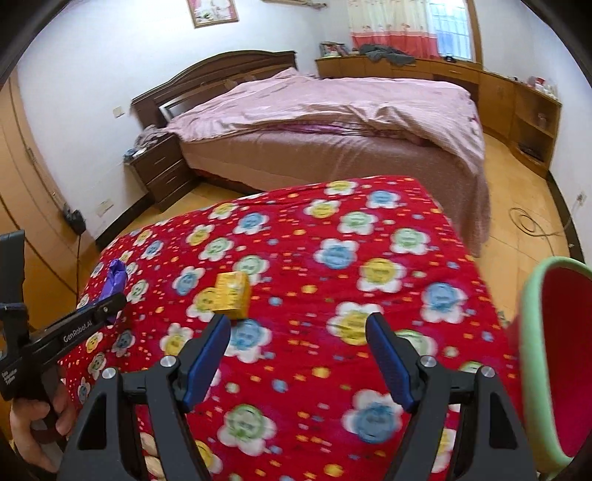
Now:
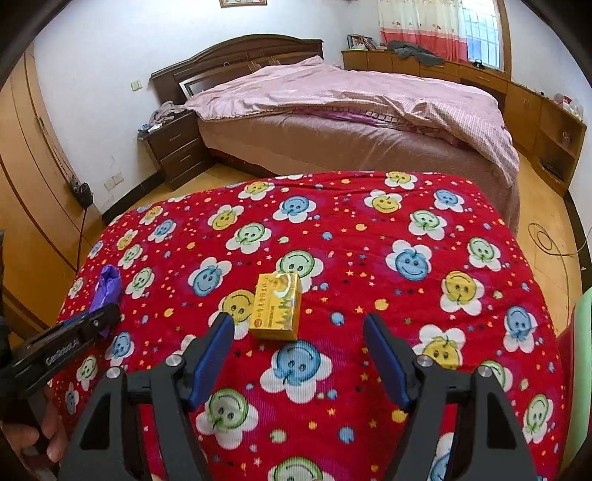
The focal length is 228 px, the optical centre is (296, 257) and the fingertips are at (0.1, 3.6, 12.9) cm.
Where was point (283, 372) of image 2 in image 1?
[236, 341]
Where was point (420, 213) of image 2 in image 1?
[352, 214]
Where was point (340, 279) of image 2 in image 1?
[280, 273]
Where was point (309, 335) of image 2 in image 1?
[254, 314]
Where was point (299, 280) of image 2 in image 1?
[249, 276]
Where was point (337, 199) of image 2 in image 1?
[285, 211]
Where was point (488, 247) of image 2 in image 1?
[416, 235]
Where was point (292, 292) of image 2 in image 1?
[240, 284]
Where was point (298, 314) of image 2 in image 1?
[248, 300]
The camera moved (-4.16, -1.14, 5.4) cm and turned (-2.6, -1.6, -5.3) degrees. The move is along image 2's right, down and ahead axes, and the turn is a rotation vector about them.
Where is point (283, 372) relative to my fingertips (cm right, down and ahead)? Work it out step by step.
In image 1: (236, 341)
Lens distortion: small
Without the rotation = (236, 341) rotated by (2.6, 1.6, 5.3) degrees = (237, 323)
Parallax in y = 323 − 372 = -49 px
Pixels from centre = 323 − 257 = 66 px
Depth = (focal length × move down − pixels from centre × move ahead) ÷ parallax = (228 × (-1.14) − 66 × 5.4) ÷ (-49) = (-259.92 − 356.4) ÷ (-49) = -616.32 ÷ (-49) = 12.6 cm
Right of the camera ≈ -0.8 cm
Down from the camera ≈ 7.0 cm
Offset = (right, down, depth) − fingertips = (-0.8, 7.0, 12.6) − (0.1, 3.6, 12.9) = (-0.9, 3.4, -0.3) cm
Is that point where the fingertips would close? no
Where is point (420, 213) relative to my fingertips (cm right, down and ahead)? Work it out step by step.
In image 1: (352, 214)
Lens distortion: too large to triangulate
Estimated depth ≈ 18.7 cm
Right of the camera ≈ 11.5 cm
Down from the camera ≈ -4.1 cm
Offset = (right, down, depth) − fingertips = (11.5, -4.1, 18.7) − (0.1, 3.6, 12.9) = (11.4, -7.7, 5.8) cm
Is that point where the fingertips would close? no
